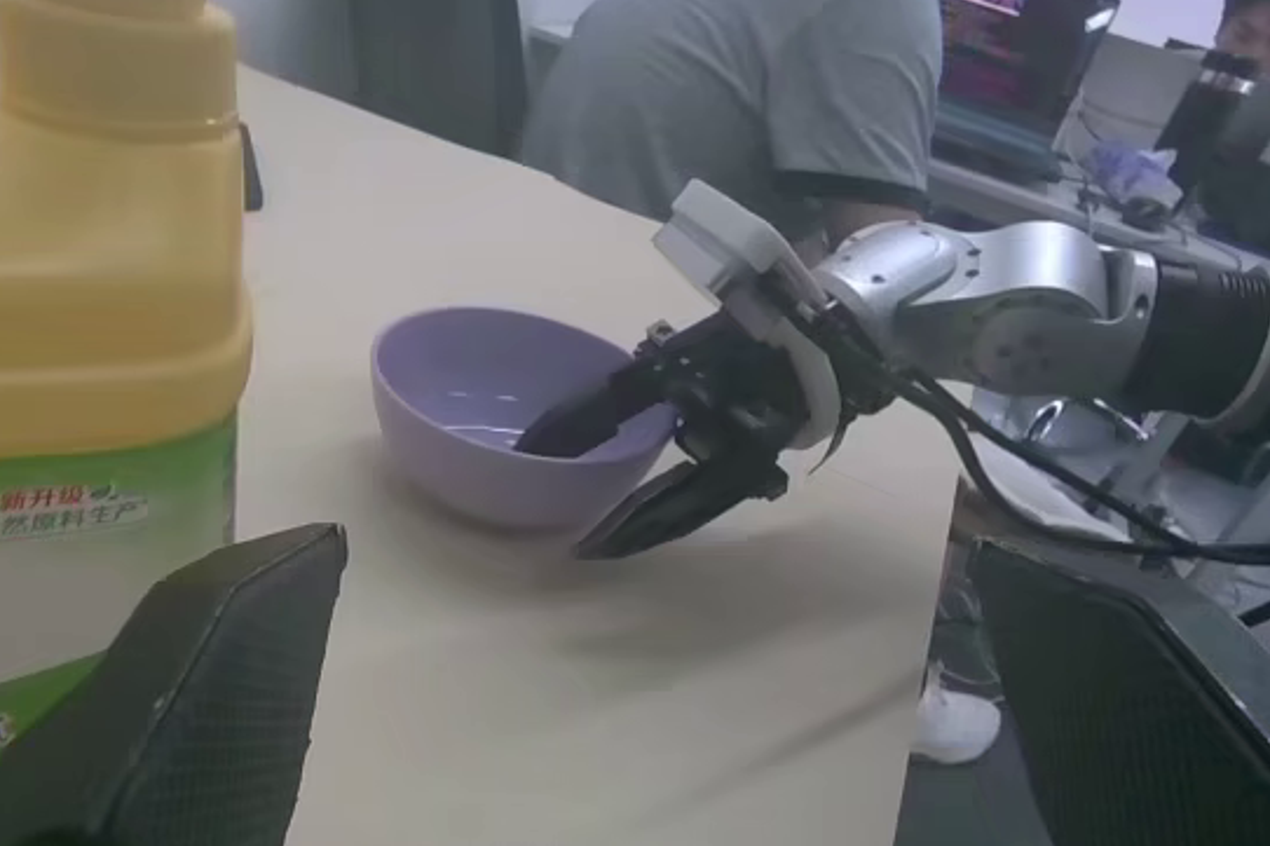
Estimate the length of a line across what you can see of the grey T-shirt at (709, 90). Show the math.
Real size ≈ 40.0 cm
Edges: (542, 90), (936, 90)
Size in the image = 936 − 542 = 394 px
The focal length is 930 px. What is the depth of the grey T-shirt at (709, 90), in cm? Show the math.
Distance from the camera = focal length × real size / size in the image = 930 × 40.0 / 394 = 94.4 cm
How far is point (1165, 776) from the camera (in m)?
0.067
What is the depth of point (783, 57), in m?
0.891
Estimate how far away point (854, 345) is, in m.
0.346
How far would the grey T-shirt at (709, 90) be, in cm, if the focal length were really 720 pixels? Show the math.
Distance from the camera = focal length × real size / size in the image = 720 × 40.0 / 394 = 73.1 cm
